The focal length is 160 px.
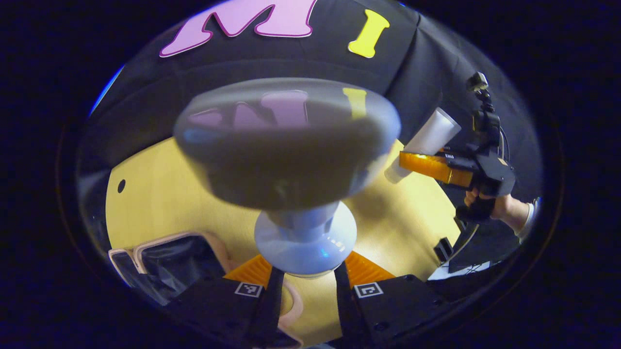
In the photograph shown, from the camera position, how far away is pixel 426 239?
30.6 centimetres

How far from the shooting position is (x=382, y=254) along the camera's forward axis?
0.275m

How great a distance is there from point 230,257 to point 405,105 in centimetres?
97.2

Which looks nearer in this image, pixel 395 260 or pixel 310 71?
pixel 395 260

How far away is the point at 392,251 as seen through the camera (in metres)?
0.281

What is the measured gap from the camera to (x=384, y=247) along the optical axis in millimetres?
286

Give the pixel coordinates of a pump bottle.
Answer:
(305, 237)

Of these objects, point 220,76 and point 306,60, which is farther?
point 306,60

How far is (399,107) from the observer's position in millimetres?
671

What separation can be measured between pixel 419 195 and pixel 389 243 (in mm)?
207

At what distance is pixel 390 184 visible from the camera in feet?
1.327

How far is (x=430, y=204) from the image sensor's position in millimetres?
376

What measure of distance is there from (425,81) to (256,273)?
92.9 cm

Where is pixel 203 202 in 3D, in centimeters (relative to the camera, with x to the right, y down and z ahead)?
(-24.9, 6.4, 28.6)

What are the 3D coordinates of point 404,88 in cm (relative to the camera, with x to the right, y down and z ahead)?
(46.3, -51.4, 57.1)

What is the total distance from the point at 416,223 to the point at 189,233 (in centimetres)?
50.5

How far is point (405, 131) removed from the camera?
738 mm

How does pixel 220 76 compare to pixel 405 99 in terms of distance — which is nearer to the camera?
pixel 220 76
